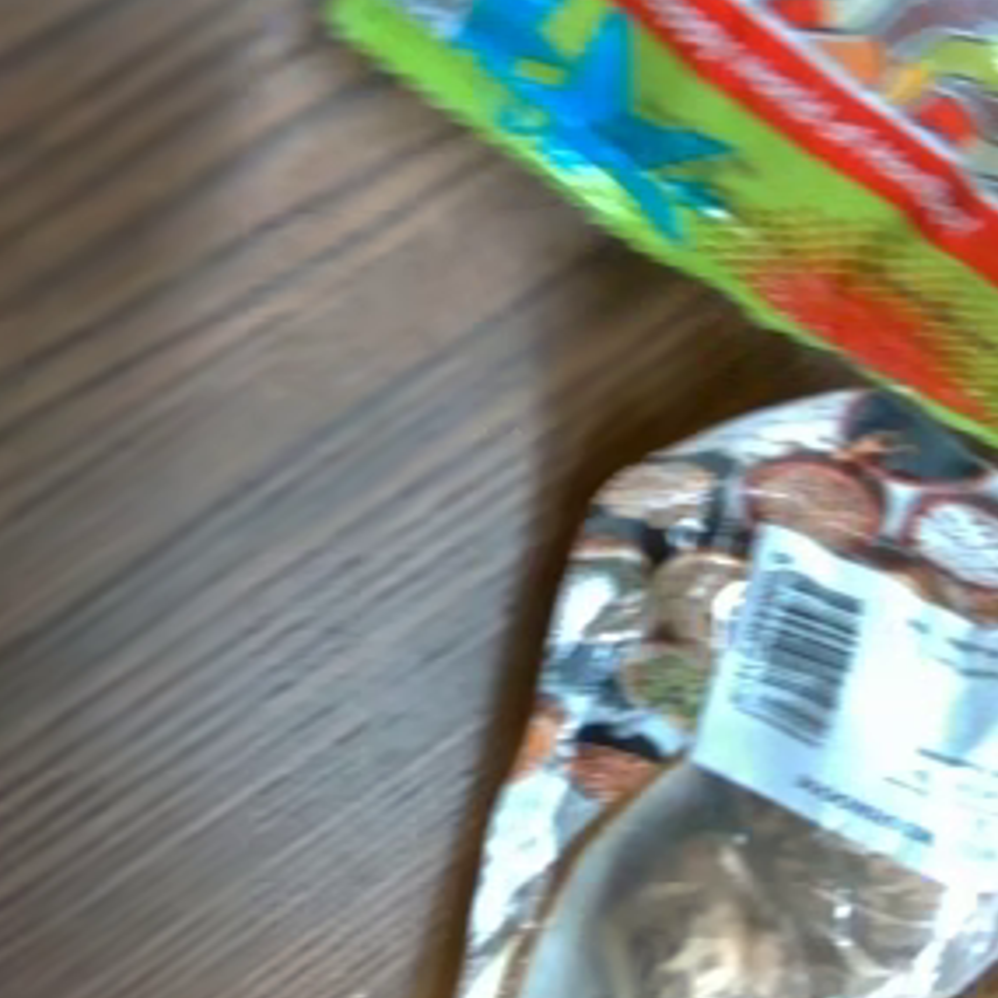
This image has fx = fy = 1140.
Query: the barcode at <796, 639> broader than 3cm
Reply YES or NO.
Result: NO
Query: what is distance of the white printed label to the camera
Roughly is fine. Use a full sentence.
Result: Relative to the camera, the white printed label sits at a depth of 16cm.
